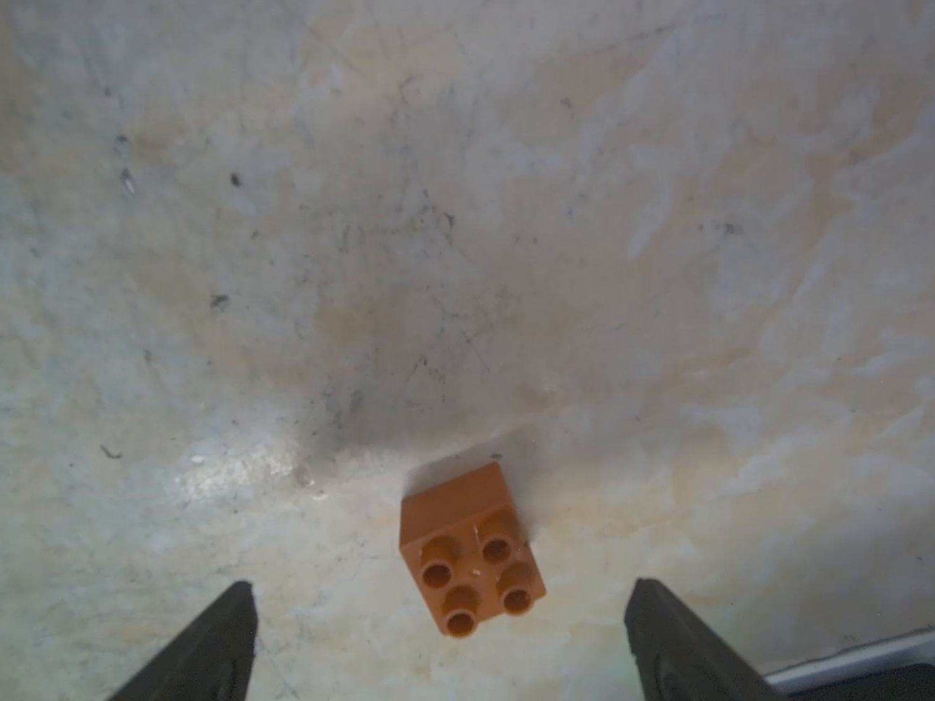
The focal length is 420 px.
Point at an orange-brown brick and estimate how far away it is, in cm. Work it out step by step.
Location: (463, 543)
Opposite edges: (412, 575), (523, 532)
Span in pixels = √((523 − 412)² + (575 − 532)²) = 119 px
Actual span ≈ 3.0 cm
Depth = focal length × actual span / span in pixels = 420 × 3.0 / 119 = 10.6 cm
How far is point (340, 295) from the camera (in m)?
0.11
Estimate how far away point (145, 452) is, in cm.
11.5
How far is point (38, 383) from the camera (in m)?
0.11
